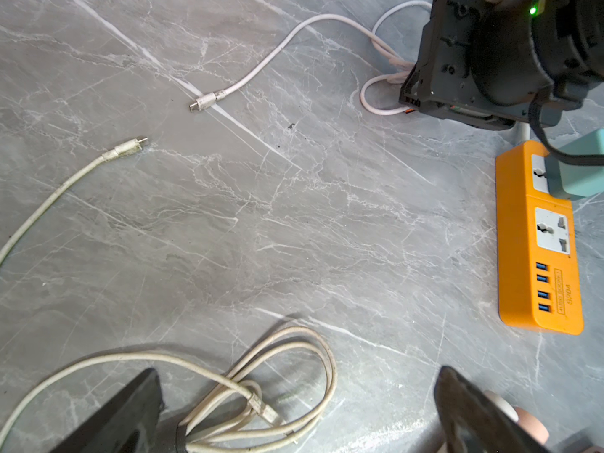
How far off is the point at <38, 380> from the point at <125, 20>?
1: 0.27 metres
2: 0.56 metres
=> 1: 0.27 metres
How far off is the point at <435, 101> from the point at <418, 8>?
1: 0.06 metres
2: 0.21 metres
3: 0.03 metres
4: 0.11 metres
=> 2: 0.21 metres
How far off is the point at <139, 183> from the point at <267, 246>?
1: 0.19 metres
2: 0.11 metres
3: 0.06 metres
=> 2: 0.11 metres
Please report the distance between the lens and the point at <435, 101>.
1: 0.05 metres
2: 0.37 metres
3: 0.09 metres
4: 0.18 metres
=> 4: 0.18 metres
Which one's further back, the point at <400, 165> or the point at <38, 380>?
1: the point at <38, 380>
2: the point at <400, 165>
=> 2: the point at <400, 165>
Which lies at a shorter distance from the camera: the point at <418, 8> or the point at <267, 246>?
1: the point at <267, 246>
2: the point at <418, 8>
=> 1: the point at <267, 246>
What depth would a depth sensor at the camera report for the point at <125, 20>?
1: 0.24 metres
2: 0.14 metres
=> 1: 0.24 metres
